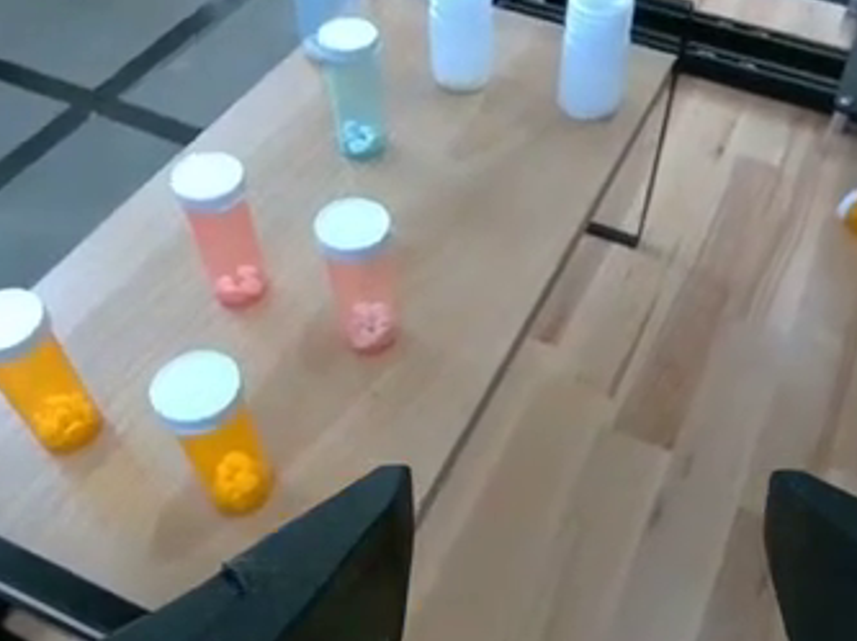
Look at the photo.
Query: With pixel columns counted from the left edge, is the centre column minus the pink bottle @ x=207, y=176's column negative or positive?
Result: positive
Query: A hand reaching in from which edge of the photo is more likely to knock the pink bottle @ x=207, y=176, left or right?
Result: left
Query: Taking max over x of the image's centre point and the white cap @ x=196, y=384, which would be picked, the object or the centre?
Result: the centre
